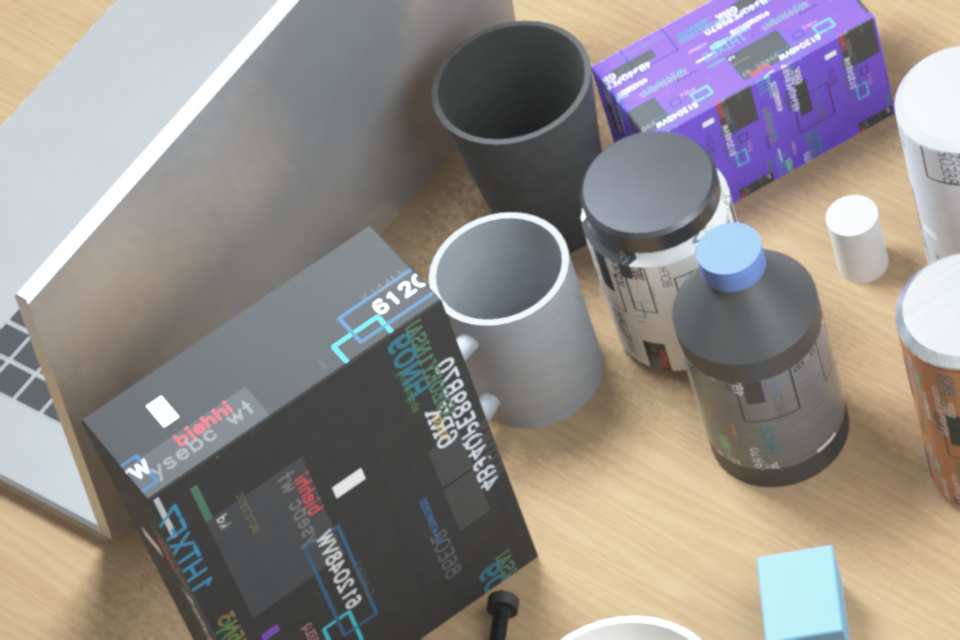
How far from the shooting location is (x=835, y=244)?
6.216 ft

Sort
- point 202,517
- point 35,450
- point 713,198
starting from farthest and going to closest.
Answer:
1. point 35,450
2. point 713,198
3. point 202,517

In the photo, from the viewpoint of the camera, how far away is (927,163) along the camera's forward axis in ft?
5.938

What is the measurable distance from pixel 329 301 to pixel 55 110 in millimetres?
426

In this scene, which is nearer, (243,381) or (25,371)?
(243,381)

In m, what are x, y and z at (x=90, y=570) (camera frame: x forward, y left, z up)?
(1.908, 0.192, -0.123)

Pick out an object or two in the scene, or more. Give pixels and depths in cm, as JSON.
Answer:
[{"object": "cylinder", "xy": [857, 239], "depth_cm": 188.4}]

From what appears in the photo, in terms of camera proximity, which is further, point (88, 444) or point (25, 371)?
point (25, 371)

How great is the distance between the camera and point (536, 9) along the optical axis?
2074 mm

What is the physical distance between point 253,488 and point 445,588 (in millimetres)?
157

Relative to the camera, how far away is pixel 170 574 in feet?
5.765

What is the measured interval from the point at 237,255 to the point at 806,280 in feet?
0.927

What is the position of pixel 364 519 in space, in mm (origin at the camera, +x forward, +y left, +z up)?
(1759, 52, -90)

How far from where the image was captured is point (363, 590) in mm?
1790

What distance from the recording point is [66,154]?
2.070m

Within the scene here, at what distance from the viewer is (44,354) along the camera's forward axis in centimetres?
176.6

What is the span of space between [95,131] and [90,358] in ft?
0.985

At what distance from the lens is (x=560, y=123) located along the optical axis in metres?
1.879
